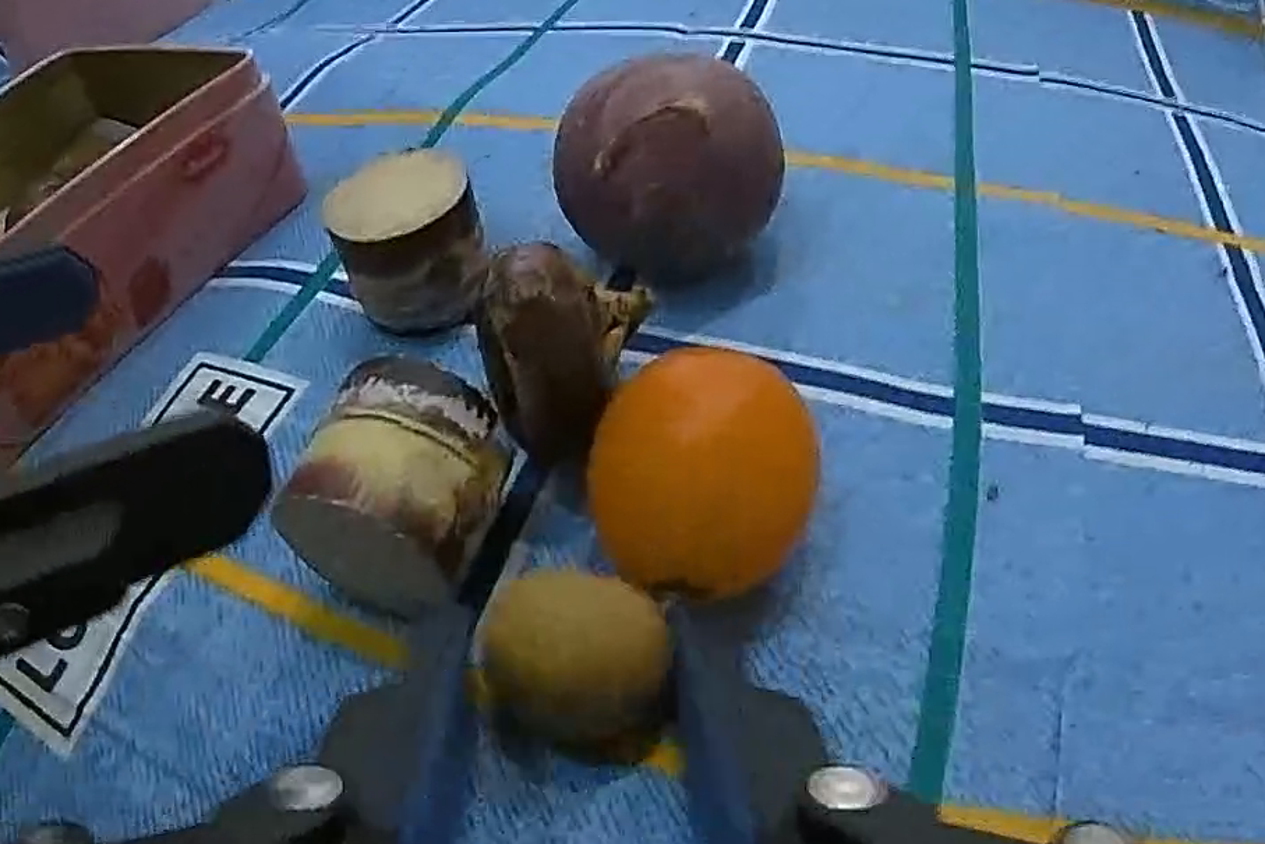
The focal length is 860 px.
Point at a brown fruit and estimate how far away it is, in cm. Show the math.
Pixel: (539, 342)
Edges: (506, 427), (579, 264)
Size in the image = √((579 - 506)² + (427 - 264)²) = 179 px
Physical size ≈ 3.1 cm
Depth = focal length × physical size / size in the image = 860 × 3.1 / 179 = 14.9 cm
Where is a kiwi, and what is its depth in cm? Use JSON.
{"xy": [576, 656], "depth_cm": 10.9}
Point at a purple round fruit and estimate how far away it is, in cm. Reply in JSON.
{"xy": [667, 169], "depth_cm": 16.2}
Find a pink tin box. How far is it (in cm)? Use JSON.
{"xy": [191, 169], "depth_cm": 20.9}
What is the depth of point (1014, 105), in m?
0.225
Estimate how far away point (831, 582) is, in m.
0.133
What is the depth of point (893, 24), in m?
0.272
